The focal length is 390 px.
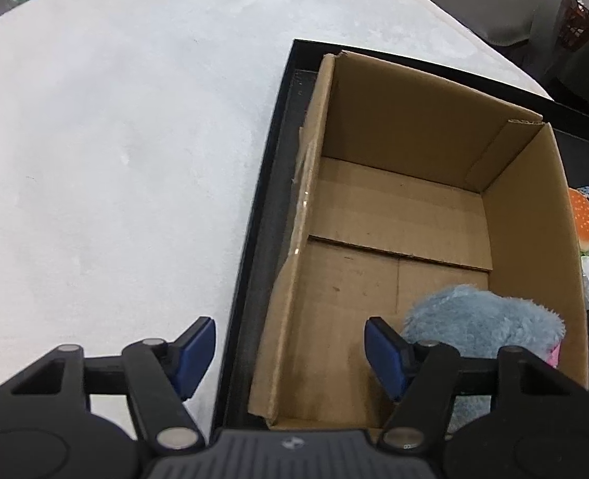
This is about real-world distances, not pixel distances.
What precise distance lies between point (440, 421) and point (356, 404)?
0.161 m

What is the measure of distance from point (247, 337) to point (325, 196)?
0.109 meters

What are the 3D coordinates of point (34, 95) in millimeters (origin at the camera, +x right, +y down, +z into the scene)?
(-268, -147, 312)

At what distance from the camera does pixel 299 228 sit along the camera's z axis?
153mm

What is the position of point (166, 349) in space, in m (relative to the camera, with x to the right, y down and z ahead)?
(-0.036, 0.031, 0.102)

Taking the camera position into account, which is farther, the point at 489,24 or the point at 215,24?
the point at 489,24

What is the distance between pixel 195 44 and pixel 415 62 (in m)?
0.219

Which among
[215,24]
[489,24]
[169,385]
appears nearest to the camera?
[169,385]

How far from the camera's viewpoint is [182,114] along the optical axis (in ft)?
1.003

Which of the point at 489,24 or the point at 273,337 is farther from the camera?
the point at 489,24

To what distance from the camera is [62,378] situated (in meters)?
0.080

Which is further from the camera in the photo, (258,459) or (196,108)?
(196,108)

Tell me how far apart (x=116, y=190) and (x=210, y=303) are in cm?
11.6

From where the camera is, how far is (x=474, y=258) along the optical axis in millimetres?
255

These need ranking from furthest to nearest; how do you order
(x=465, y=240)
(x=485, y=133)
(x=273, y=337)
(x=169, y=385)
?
(x=465, y=240), (x=485, y=133), (x=273, y=337), (x=169, y=385)

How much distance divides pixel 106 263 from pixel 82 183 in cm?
7.7

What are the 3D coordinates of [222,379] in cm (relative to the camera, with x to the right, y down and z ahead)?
(-3.9, 7.5, 19.7)

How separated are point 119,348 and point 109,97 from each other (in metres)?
0.230

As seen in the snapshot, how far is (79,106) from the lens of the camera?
1.004ft

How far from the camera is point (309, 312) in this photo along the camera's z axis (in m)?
0.233

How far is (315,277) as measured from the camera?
243 millimetres

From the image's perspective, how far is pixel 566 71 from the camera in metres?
0.683

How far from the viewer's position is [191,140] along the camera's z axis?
0.963 feet
